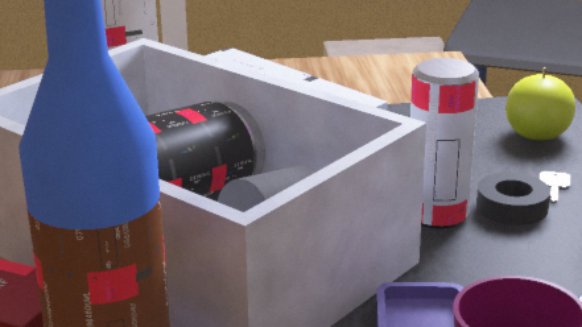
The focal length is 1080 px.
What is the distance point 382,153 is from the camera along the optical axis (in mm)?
761

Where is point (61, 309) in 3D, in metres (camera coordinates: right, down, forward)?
(-0.133, 0.084, 0.626)

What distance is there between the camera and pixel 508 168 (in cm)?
100.0

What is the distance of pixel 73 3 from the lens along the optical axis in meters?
0.57

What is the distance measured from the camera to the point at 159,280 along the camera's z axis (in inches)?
25.23

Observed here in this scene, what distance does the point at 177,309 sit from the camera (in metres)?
0.73

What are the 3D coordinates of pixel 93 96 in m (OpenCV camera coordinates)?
(-0.105, -0.035, 0.582)

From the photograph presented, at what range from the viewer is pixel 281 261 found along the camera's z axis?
701 millimetres

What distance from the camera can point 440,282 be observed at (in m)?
0.80

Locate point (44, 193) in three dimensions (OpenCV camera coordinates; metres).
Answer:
(-0.135, 0.016, 0.594)

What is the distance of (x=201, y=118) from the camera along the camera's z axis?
85.1cm

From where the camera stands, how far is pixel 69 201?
590 mm

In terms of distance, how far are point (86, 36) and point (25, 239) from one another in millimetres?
300
